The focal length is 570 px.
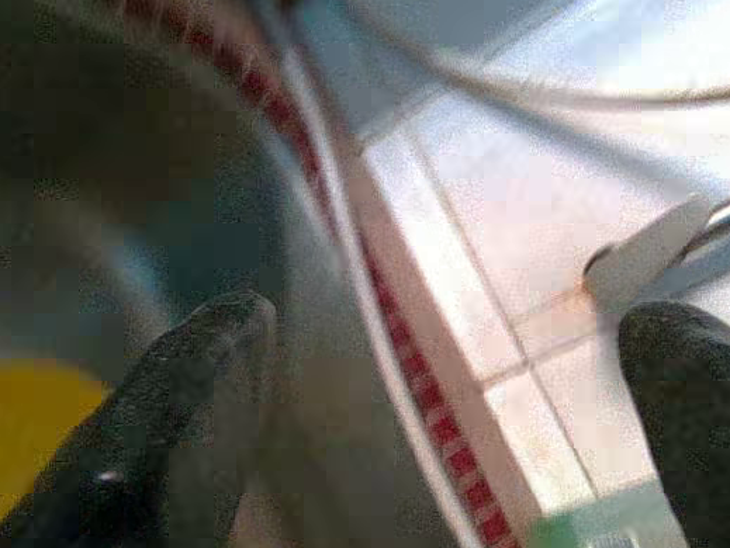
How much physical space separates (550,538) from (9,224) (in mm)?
333

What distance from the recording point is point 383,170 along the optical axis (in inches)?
15.17

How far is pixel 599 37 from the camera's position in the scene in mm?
335

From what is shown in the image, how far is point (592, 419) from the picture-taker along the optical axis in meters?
0.338

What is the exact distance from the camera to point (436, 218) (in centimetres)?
37.3

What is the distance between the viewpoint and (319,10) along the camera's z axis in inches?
15.76

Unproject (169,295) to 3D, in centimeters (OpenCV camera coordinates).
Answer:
(-11.3, 1.3, 33.4)

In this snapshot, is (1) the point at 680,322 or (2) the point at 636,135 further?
(2) the point at 636,135

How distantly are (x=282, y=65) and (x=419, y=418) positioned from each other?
223 millimetres

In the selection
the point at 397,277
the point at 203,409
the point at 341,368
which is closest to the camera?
the point at 203,409

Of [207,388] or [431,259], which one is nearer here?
[207,388]

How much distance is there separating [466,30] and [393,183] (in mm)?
108

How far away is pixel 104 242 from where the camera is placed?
0.331 m

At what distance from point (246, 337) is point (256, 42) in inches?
11.63

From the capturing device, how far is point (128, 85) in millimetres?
286

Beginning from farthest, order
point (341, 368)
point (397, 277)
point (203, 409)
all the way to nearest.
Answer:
1. point (397, 277)
2. point (341, 368)
3. point (203, 409)

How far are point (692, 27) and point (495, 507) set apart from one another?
0.967ft

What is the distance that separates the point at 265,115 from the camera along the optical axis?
0.316m

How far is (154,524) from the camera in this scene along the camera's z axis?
0.193ft

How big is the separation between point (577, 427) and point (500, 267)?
4.33 inches

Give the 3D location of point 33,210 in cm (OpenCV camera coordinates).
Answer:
(-17.7, -3.4, 31.1)

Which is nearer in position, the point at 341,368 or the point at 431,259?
the point at 341,368

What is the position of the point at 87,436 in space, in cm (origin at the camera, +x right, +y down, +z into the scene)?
(-3.0, 1.8, 6.2)
